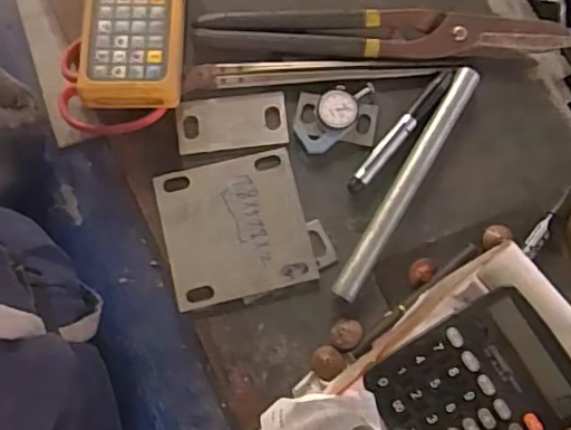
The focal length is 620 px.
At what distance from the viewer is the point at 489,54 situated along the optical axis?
1.934ft

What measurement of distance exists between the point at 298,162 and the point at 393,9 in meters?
0.173

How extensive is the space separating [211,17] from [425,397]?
0.388 metres

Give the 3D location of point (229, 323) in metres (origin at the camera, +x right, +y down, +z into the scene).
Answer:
(-0.048, 0.093, 0.534)

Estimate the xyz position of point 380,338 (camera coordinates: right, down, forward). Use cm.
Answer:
(7.9, 10.3, 51.7)

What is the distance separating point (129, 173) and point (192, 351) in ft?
0.566

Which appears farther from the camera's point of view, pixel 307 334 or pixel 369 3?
pixel 369 3

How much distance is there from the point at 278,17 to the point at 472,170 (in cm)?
23.2

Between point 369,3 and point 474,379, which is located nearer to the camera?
point 474,379

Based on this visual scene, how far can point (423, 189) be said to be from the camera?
0.562m

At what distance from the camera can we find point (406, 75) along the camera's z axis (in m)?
0.588

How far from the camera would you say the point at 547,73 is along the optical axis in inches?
23.63

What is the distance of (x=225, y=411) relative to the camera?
52.5 centimetres

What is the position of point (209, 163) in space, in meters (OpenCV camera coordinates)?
(-0.069, -0.047, 0.566)

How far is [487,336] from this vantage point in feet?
1.610

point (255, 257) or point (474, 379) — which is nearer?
point (474, 379)

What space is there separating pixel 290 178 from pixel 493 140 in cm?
19.3

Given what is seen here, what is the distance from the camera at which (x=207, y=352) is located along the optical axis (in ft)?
1.752

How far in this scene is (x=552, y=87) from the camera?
1.964 ft

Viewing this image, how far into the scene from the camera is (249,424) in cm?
51.7

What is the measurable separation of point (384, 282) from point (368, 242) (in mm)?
40
